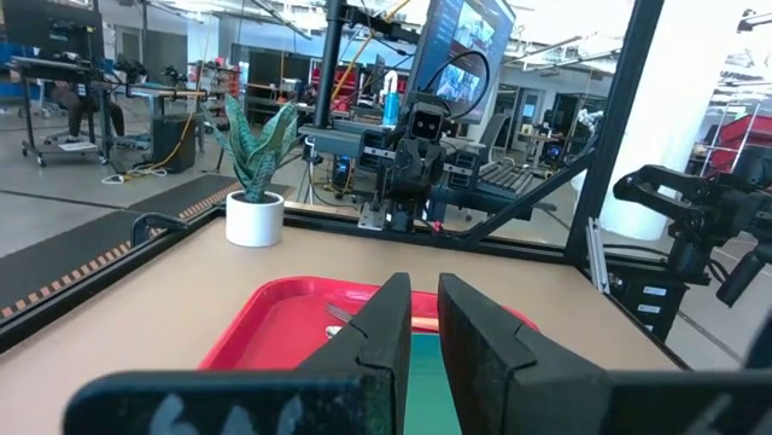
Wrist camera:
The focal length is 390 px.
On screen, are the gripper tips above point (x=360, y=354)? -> yes
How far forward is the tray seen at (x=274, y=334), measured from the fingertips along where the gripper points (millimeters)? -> approximately 295 millimeters
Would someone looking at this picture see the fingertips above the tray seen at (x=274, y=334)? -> yes
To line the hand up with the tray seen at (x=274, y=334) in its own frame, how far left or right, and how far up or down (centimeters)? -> left: 14.8 centimeters, down: 22.7 centimeters
